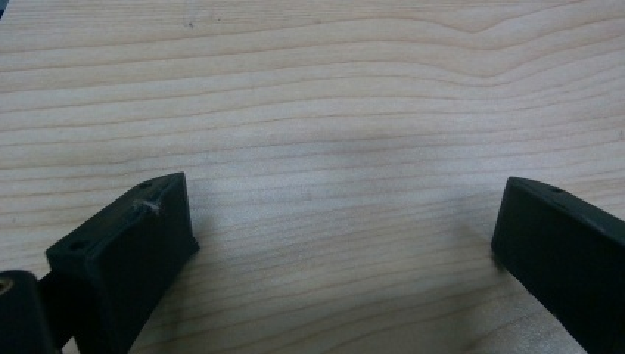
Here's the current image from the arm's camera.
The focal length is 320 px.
distance the spot at pixel 410,207 and the spot at pixel 473,127
Give it in mm. Just the number.
41

Ranking the spot at pixel 299,331 and the spot at pixel 485,142 by distance from the camera, which comes out farther?
spot at pixel 485,142

camera to the spot at pixel 512,68 distance pls
Give it in mm. Just the number.
127

Give me the range from the camera to the spot at pixel 410,207. Give it in mm. Just the number.
103

